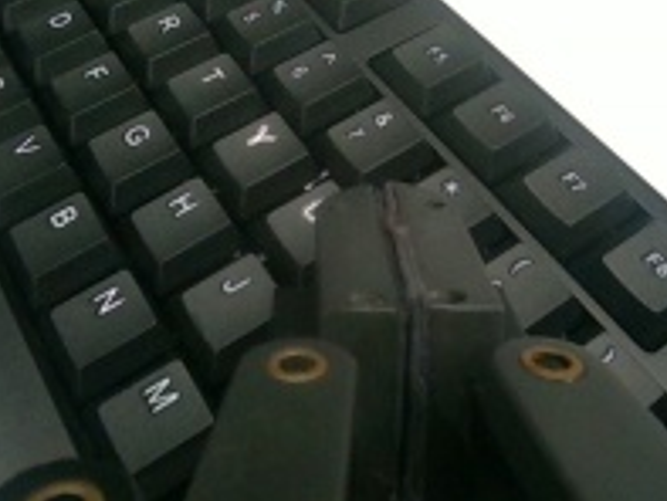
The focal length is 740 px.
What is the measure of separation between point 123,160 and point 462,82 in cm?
6.6

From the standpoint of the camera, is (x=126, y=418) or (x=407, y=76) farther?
(x=407, y=76)

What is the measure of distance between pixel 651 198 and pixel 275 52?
0.076 metres

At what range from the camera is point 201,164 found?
138mm

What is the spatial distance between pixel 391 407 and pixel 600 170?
0.071 m

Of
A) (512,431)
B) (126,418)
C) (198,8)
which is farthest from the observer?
(198,8)

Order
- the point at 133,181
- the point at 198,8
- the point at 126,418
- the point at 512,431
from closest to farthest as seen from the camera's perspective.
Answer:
1. the point at 512,431
2. the point at 126,418
3. the point at 133,181
4. the point at 198,8

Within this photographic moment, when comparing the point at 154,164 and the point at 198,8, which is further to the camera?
the point at 198,8

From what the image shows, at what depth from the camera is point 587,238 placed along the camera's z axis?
125 millimetres

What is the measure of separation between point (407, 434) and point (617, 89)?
0.391 feet

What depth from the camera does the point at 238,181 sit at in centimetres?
13.0

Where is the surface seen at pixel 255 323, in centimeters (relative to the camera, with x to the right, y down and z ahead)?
(-1.2, 1.1, 11.6)

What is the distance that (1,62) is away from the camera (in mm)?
148

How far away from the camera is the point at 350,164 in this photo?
13.1cm

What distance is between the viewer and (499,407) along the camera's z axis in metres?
0.070

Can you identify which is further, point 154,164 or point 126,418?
point 154,164

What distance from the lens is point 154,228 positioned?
12.6 cm

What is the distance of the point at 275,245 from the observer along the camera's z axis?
0.125m

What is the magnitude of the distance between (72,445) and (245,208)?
47 millimetres

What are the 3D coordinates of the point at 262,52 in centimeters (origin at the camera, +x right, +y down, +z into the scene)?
(-1.5, -4.0, 14.7)

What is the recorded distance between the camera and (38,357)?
0.118 meters

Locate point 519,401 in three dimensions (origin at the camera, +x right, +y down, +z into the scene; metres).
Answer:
(0.017, 0.013, 0.068)

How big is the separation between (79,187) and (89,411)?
4.2 cm
